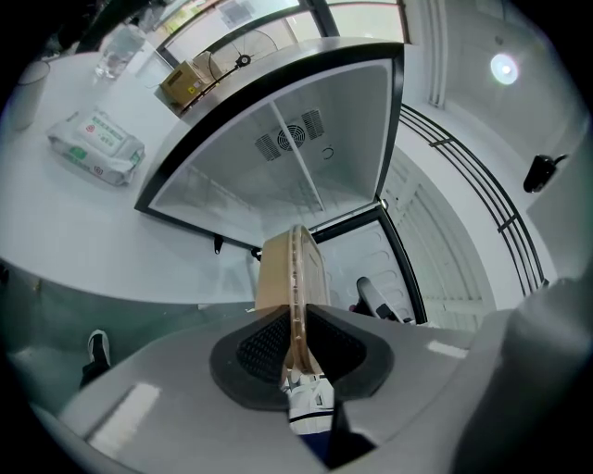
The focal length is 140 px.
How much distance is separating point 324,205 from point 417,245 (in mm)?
2996

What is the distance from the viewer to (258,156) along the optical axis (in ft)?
1.243

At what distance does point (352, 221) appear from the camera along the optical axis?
398 mm

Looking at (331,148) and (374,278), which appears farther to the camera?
(331,148)

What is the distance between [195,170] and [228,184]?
0.120 meters

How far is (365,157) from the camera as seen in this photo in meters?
0.289

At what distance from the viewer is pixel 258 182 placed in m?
0.468

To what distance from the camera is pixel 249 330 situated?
6.4 cm

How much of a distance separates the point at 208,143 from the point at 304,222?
355mm

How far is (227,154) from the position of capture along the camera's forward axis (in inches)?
13.23

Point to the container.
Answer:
(279, 277)

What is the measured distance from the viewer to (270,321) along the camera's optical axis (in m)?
0.078

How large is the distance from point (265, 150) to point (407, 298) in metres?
0.588

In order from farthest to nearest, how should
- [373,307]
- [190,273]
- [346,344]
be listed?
[190,273] → [373,307] → [346,344]

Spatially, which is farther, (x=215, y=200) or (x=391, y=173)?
(x=391, y=173)

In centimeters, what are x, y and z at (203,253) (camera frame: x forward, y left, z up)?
(31.2, 23.1, -4.2)

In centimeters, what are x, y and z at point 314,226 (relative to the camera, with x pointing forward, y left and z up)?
(44.2, -5.9, 3.3)

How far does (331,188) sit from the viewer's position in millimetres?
451
